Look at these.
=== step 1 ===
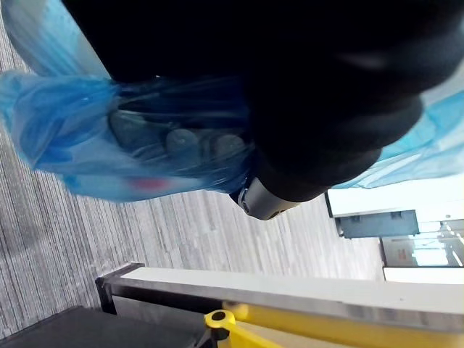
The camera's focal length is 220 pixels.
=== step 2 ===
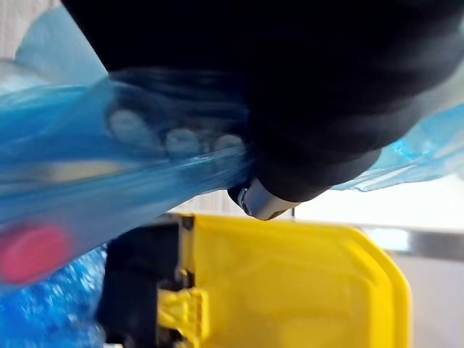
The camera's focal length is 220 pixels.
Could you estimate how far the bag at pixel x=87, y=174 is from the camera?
I'd say 9.5 cm.
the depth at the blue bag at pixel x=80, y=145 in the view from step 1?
The depth is 11.6 cm.
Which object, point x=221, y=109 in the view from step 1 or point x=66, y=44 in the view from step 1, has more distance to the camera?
Point x=66, y=44 in the view from step 1.
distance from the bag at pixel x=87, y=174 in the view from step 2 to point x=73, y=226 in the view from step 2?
Best guess: 2.5 cm.
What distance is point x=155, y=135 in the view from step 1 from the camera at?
The camera is 10.6 cm from point x=155, y=135 in the view from step 1.
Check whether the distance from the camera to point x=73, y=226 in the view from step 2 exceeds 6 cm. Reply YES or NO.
YES
